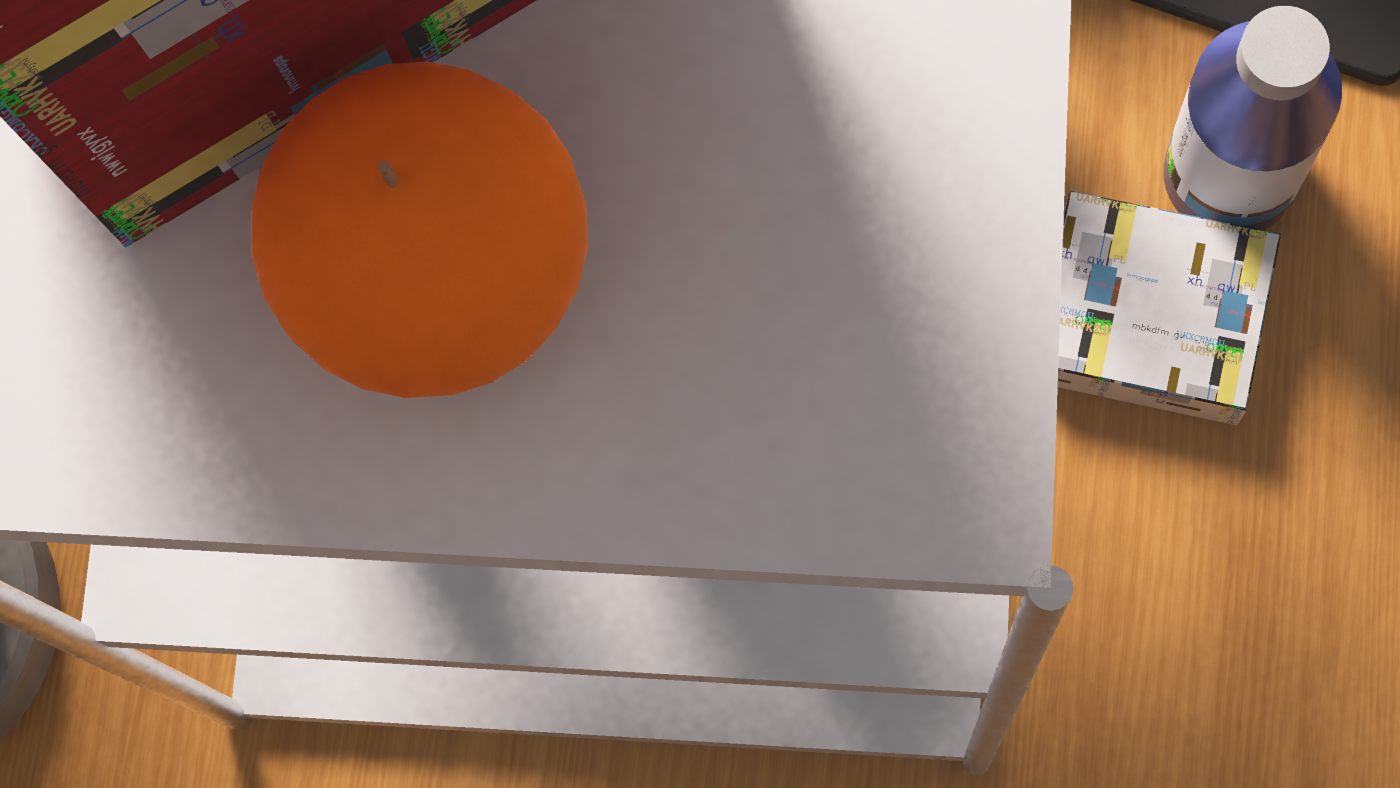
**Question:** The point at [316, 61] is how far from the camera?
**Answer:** 583 mm

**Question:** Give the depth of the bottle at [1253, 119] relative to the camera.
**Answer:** 908 mm

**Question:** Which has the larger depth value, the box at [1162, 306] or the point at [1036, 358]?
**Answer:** the box at [1162, 306]

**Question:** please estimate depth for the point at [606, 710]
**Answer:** 970 mm

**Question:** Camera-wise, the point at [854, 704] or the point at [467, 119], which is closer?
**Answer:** the point at [467, 119]

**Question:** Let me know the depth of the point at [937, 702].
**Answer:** 963 mm

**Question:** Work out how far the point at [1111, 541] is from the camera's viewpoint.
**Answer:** 987 mm

